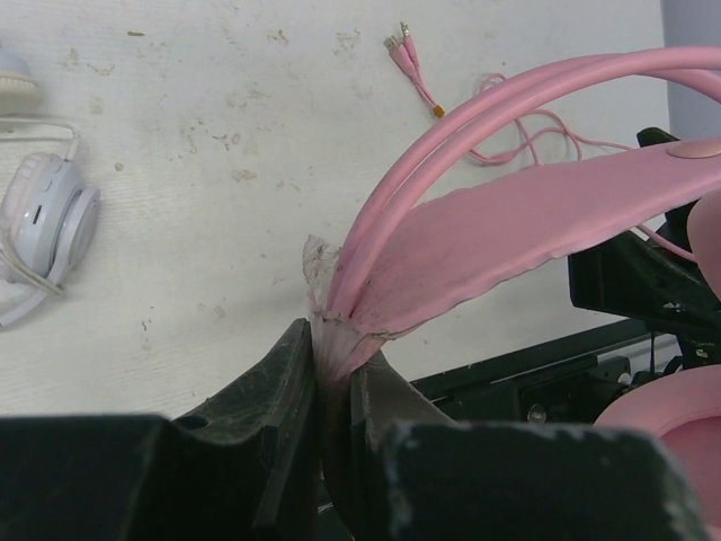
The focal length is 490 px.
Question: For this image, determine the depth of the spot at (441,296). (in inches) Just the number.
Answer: 4.2

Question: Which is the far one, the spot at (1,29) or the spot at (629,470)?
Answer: spot at (1,29)

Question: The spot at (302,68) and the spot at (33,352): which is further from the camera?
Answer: spot at (302,68)

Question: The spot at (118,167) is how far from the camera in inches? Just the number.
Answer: 15.4

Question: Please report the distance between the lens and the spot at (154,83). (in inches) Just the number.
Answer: 15.8

